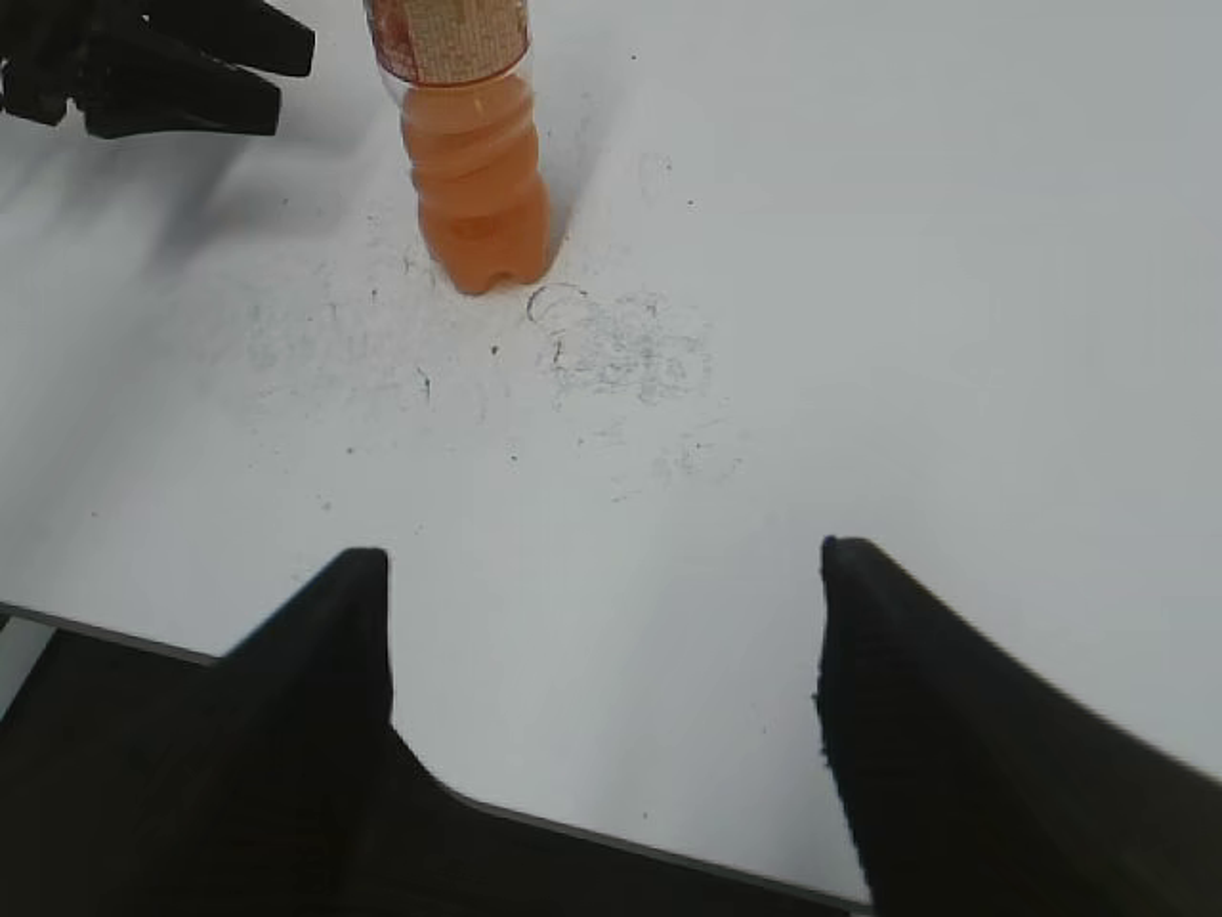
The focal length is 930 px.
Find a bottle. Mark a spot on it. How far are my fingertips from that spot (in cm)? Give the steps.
Where the fingertips would meet: at (606, 619), depth ≈ 12.1 cm
Bottle: at (451, 56), depth ≈ 32.2 cm
Ahead = object depth - fingertip depth = 32.2 - 12.1 = 20.1 cm
Right of the fingertips ≈ -5.5 cm
Down from the fingertips ≈ -15.1 cm
Distance = √(ahead² + right² + down²) = √(20.1² + (-5.5)² + (-15.1)²) = 25.7 cm
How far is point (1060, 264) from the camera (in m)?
0.440
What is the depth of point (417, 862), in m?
0.301
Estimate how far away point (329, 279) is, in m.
0.446
